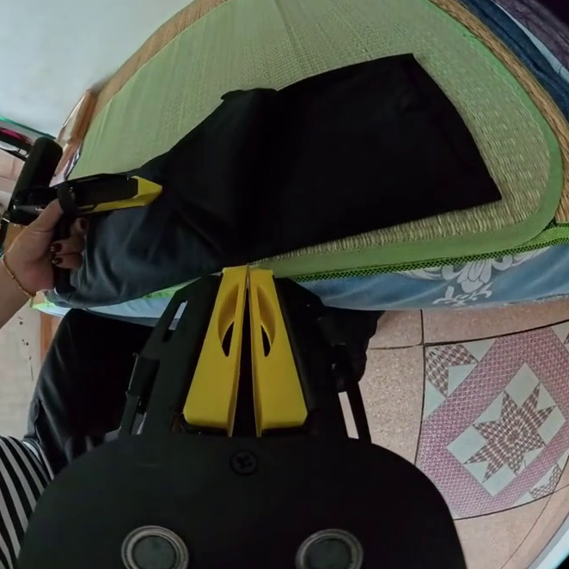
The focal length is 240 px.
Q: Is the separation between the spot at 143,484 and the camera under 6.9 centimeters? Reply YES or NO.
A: YES.
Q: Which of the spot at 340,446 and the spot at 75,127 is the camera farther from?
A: The spot at 75,127.
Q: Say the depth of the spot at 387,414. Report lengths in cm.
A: 85.0 centimeters.
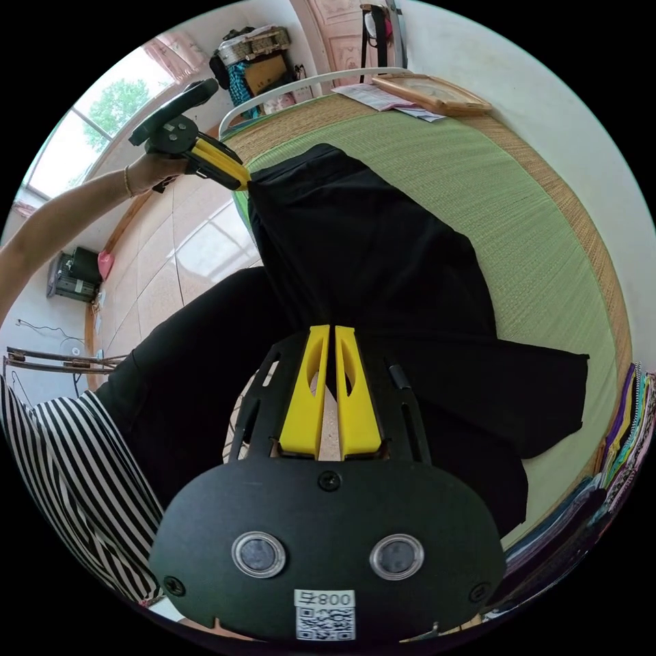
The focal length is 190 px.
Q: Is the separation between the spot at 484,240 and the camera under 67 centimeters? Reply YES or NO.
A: YES.
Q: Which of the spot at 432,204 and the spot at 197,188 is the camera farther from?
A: The spot at 197,188.
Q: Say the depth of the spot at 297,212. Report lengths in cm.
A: 47.6 centimeters.
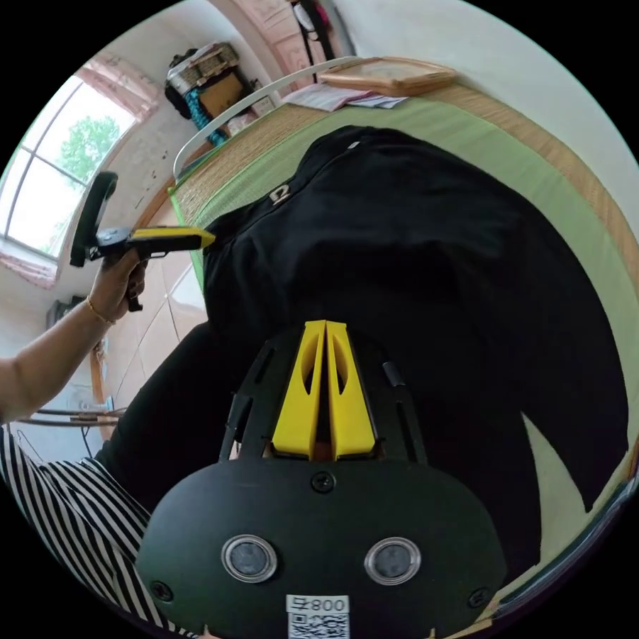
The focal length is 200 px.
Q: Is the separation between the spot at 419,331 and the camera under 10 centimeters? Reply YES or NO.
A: NO.
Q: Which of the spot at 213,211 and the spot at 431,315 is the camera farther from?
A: The spot at 213,211.
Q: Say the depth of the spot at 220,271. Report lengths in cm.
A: 33.5 centimeters.
